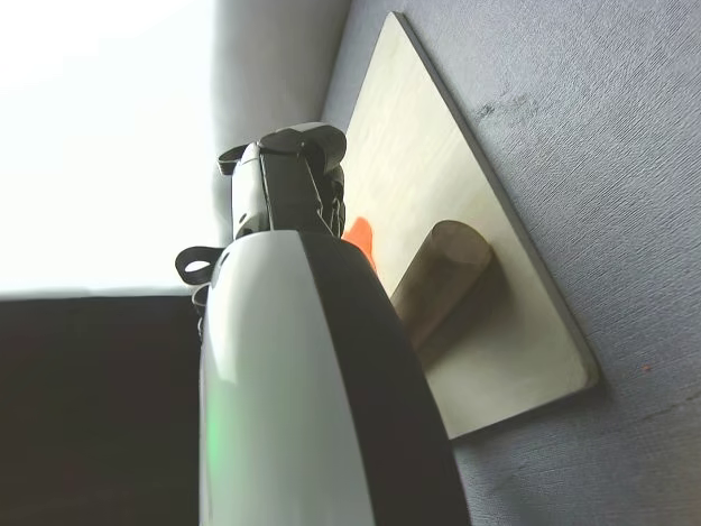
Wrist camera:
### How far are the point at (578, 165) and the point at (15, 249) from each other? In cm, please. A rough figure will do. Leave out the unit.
60

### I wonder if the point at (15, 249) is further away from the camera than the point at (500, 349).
Yes

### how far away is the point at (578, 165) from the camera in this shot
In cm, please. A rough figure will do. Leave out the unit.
12

